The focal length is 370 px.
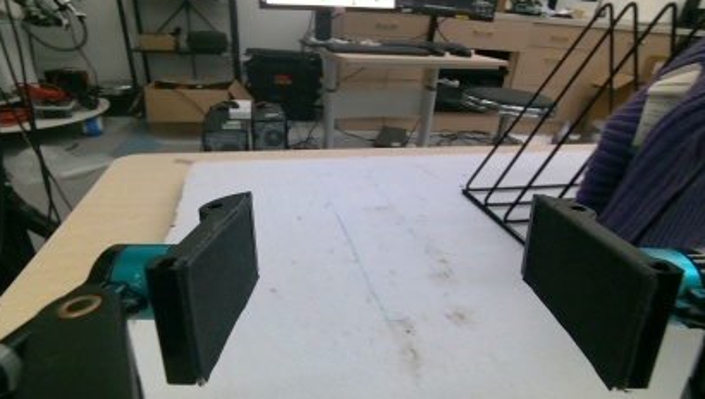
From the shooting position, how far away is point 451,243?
11.60 inches

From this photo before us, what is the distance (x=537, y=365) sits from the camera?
19.5 cm

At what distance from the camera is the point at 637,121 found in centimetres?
23.0

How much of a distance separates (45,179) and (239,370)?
956 millimetres

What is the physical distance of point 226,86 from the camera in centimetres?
255.9

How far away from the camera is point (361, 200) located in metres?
0.352

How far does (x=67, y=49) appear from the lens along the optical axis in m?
2.627

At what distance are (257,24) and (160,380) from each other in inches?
123.11

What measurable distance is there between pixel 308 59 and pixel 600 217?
257.6cm

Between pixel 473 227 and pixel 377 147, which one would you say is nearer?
pixel 473 227

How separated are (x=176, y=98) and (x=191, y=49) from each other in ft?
1.895

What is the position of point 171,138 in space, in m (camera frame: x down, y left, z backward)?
(-0.388, 1.151, -2.362)

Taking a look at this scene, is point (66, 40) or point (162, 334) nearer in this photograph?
point (162, 334)

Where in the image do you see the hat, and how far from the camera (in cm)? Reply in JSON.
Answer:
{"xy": [661, 153], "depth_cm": 20.3}

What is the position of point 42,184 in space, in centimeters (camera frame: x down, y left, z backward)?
(-6.7, 142.7, -170.8)

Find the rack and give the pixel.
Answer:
(540,121)

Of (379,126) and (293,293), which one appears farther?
(379,126)

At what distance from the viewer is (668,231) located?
25.4 cm

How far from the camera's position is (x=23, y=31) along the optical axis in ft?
7.716
